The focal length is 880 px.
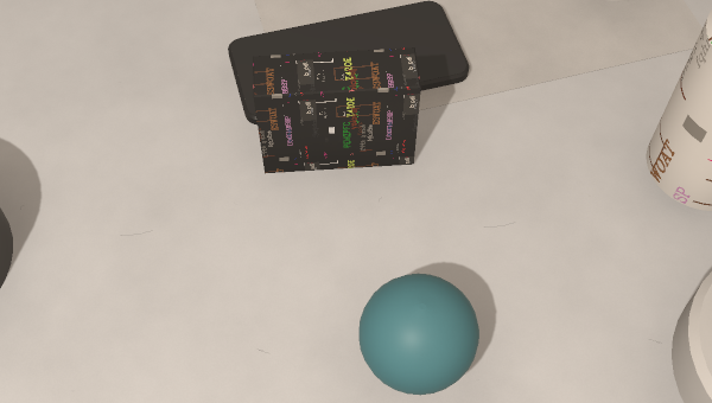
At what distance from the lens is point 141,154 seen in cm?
52.9

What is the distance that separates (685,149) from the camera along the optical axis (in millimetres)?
474

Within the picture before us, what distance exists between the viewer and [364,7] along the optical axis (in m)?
0.597

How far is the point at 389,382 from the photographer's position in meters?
0.419

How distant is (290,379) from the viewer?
45.1 cm

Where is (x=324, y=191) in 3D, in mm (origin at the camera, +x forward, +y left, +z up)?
(515, 18, 6)

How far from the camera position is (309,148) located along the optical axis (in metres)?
0.504

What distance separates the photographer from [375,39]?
1.868ft

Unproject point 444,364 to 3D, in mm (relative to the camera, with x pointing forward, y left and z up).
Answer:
(407, -41, -75)

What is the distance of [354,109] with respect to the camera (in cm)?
47.8

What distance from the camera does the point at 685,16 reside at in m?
0.593

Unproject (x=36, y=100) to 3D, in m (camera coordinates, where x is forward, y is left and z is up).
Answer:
(0.552, 0.199, 0.063)
